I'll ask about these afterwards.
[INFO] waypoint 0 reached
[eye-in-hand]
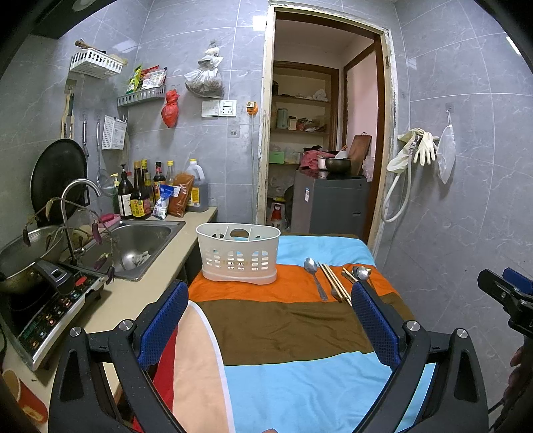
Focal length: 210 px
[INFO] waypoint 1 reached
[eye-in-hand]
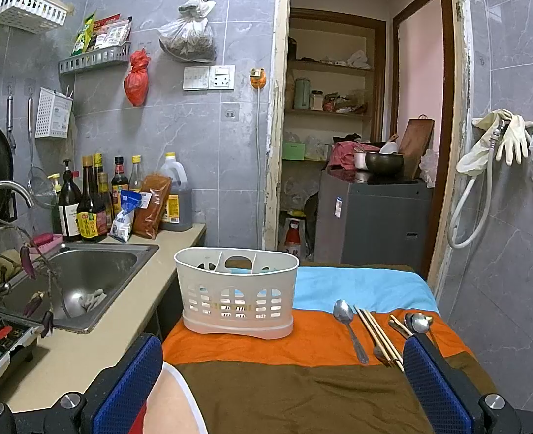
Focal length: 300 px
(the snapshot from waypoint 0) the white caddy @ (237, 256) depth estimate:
44.0 cm
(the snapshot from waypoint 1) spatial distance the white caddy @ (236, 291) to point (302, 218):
176.5 cm
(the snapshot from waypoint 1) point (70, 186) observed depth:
82.2 cm
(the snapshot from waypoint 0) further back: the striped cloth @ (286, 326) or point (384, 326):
the striped cloth @ (286, 326)
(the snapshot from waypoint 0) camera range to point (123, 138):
75.7 cm
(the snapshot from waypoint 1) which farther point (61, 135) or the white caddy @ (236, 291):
point (61, 135)
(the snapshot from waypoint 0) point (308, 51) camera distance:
165.8 cm
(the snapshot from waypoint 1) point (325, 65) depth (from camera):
208.8 cm
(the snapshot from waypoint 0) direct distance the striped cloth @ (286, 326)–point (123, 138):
104.8 cm
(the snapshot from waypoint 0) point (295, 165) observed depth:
218.3 cm
